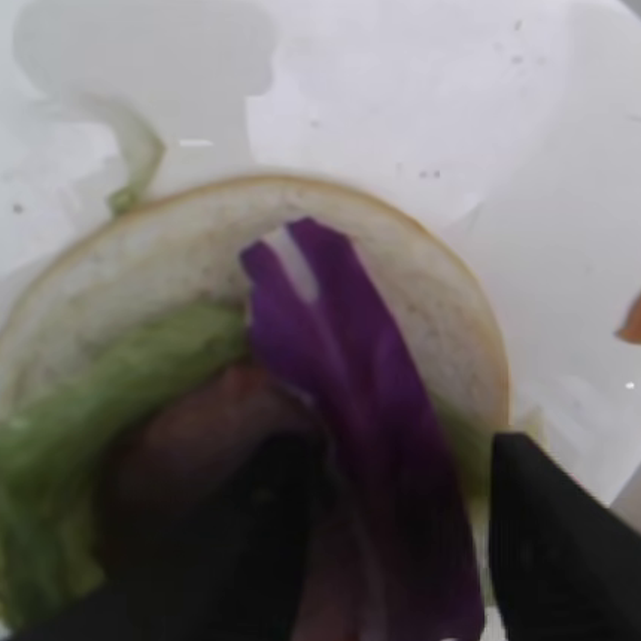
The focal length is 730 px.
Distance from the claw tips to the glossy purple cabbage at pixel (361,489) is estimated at 1.3cm.
